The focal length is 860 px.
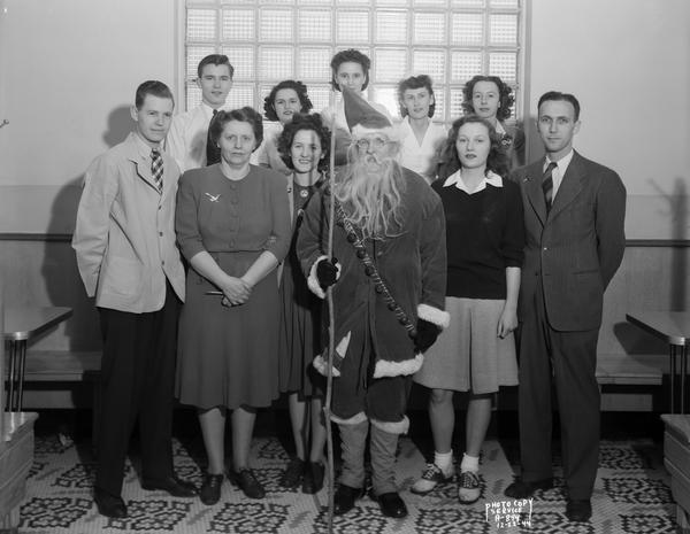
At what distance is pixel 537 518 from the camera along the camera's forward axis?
358 centimetres

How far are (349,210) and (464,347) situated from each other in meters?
0.80

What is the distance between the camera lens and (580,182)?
144 inches

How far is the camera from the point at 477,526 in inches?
138

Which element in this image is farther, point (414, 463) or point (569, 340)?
point (414, 463)

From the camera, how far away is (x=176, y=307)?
3721 mm

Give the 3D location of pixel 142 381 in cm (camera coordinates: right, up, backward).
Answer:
(-86, -49, -366)

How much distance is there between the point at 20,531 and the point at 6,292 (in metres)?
2.11

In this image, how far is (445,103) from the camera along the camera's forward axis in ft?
18.3

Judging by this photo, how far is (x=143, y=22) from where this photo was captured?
17.3 ft

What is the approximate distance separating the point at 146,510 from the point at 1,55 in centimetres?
284

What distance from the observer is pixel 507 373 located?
3.77 m

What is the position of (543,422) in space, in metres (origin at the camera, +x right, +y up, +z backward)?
(0.88, -0.69, -3.83)

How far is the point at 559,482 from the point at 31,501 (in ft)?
7.89

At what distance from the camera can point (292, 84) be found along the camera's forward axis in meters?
4.63

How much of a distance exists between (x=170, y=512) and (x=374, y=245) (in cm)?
142

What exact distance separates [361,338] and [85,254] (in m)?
1.17

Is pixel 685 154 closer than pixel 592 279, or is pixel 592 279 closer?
pixel 592 279

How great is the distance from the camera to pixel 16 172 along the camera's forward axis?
5242 mm

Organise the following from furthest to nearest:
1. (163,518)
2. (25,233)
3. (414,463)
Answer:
1. (25,233)
2. (414,463)
3. (163,518)

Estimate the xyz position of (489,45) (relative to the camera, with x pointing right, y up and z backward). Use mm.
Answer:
(929, 1428, -5551)

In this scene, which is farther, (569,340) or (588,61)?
(588,61)

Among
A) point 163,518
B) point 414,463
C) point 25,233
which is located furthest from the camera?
point 25,233
